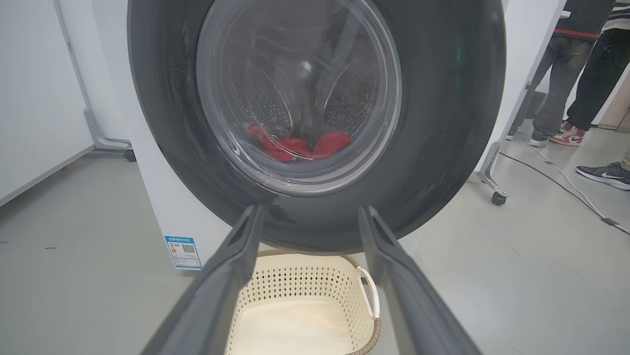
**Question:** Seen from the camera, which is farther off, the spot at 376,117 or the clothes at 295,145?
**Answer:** the clothes at 295,145

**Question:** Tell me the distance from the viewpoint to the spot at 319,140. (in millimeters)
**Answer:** roughly 470mm

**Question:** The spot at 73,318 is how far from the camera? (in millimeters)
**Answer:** roughly 480mm

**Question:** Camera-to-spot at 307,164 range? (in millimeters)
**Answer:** roughly 467mm

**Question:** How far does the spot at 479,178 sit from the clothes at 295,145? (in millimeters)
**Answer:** roughly 1144mm

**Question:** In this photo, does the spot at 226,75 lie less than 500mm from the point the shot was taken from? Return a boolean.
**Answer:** true

